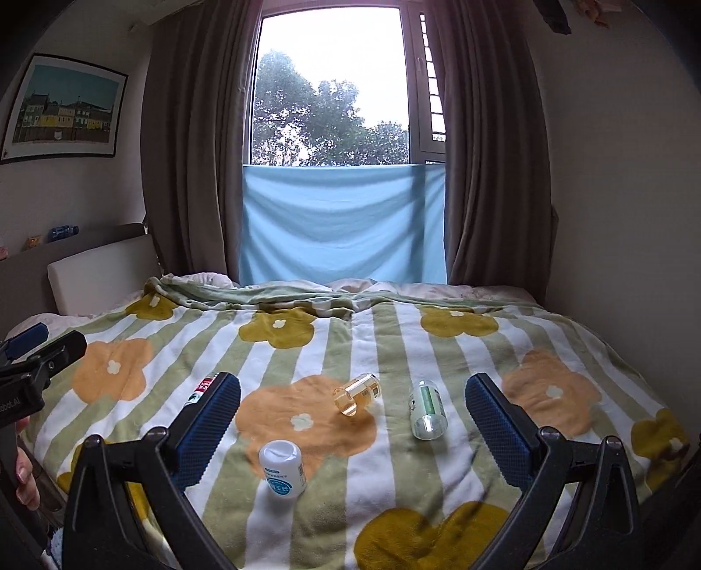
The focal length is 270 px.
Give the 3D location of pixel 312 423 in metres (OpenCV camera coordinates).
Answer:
(-0.074, 0.236, 0.478)

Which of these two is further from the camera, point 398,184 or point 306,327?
point 398,184

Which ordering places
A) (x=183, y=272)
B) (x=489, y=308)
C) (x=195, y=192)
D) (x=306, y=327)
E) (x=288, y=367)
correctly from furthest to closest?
(x=183, y=272) → (x=195, y=192) → (x=489, y=308) → (x=306, y=327) → (x=288, y=367)

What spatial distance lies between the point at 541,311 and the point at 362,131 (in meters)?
1.203

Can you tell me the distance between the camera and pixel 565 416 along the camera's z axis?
0.392m

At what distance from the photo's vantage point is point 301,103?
1.152m

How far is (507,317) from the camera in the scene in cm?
78.1

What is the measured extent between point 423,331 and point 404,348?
9.7 centimetres

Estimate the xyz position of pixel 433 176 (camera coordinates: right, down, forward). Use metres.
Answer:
(0.421, -0.634, 1.238)

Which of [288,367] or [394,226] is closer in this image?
[288,367]

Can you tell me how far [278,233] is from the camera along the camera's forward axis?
1.349 m

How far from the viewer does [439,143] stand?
118.3cm

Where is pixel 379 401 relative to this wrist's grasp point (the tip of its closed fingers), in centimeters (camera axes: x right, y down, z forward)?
(5.7, 17.3, 40.3)

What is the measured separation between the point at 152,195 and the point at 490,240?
5.751ft

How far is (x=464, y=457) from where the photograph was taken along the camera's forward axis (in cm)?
36.6

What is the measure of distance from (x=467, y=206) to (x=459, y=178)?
14.1 centimetres

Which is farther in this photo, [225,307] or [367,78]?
[367,78]

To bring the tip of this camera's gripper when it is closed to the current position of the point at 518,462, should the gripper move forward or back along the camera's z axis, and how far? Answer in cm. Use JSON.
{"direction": "back", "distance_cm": 6.7}

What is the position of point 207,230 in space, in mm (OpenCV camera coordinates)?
(-679, -328, 1123)

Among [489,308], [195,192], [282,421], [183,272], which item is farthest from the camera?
[183,272]

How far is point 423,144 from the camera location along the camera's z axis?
47.10 inches

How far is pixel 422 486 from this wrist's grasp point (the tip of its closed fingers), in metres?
0.322

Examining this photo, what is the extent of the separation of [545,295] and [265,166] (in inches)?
62.94

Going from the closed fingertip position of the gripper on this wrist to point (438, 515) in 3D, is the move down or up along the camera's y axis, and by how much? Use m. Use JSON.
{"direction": "down", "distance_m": 0.266}

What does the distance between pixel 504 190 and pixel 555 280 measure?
506 mm

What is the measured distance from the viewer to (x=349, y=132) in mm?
1217

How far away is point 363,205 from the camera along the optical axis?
1.301 m
